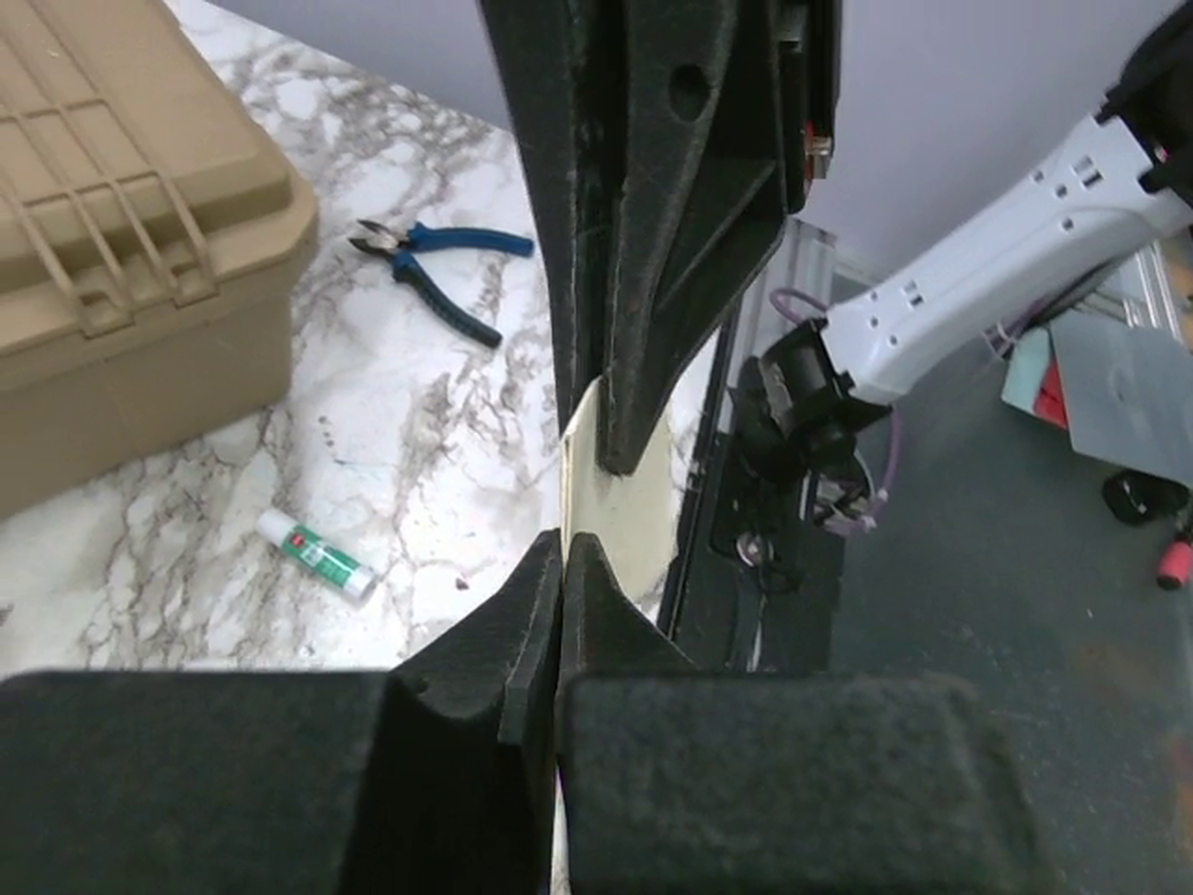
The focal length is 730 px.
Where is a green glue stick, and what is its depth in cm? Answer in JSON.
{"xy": [280, 530], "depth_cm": 46.3}
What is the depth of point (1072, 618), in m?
0.644
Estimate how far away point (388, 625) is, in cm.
47.3
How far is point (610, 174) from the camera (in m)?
0.166
